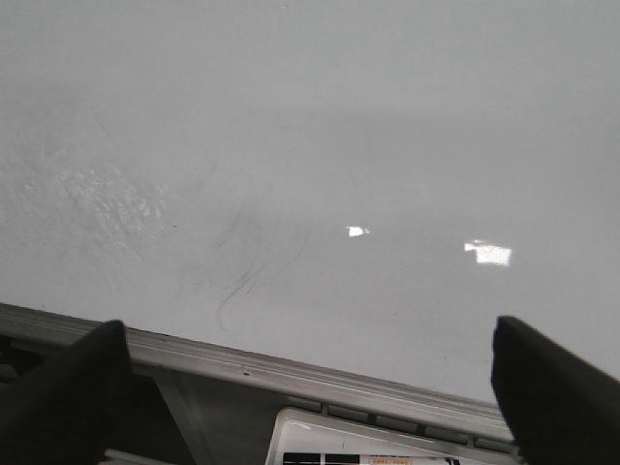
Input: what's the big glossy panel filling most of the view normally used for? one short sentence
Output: It's normally used for writing or drawing on, then wiping clean.
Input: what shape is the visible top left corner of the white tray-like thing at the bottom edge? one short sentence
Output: The corner is rounded.
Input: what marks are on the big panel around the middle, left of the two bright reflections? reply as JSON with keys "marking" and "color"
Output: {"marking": "faint curved streaks", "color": "dark grey"}
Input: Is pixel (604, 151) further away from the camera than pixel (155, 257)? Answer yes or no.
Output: No.
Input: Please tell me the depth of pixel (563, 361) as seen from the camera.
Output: About 3.6 inches from the camera.
